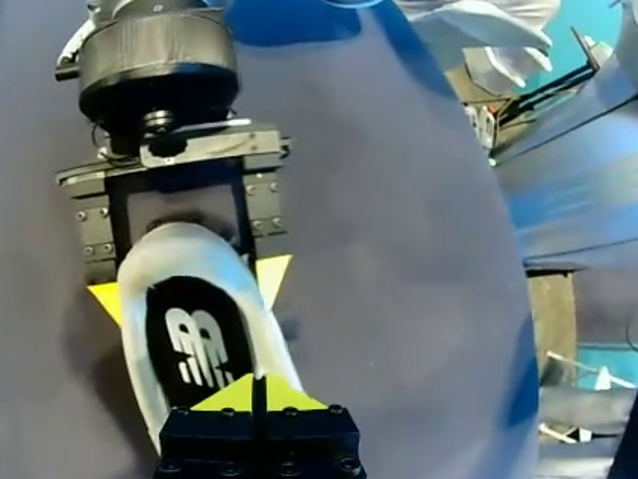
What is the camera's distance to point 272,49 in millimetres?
265

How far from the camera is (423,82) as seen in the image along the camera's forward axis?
1.069ft

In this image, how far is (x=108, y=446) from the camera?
6.31 inches

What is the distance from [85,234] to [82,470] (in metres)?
0.19

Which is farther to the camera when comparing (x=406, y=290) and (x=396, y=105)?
(x=396, y=105)

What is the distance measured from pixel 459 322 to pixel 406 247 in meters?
0.09

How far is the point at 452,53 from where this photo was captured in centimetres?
86.0

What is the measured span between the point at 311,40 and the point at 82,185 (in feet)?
0.85

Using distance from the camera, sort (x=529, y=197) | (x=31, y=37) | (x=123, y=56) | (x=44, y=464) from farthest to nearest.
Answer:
(x=529, y=197) → (x=31, y=37) → (x=44, y=464) → (x=123, y=56)

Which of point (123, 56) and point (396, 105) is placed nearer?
point (123, 56)

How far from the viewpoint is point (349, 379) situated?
23.4 cm

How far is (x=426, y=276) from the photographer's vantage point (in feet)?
0.90

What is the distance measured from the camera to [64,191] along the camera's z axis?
0.595 feet

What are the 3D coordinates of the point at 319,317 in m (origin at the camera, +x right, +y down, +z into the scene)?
(0.001, 0.058, 0.234)

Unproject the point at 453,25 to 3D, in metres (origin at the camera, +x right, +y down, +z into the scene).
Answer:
(0.365, -0.529, 0.622)

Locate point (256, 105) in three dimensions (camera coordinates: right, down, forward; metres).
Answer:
(-0.048, -0.112, 0.248)

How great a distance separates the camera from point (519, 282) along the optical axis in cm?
32.7

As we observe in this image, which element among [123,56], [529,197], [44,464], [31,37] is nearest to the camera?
[123,56]

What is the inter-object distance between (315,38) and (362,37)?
0.06 meters

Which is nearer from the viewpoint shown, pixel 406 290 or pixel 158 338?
pixel 158 338

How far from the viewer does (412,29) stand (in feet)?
1.14

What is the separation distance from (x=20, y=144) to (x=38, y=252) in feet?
0.33

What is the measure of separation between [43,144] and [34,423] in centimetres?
22.7
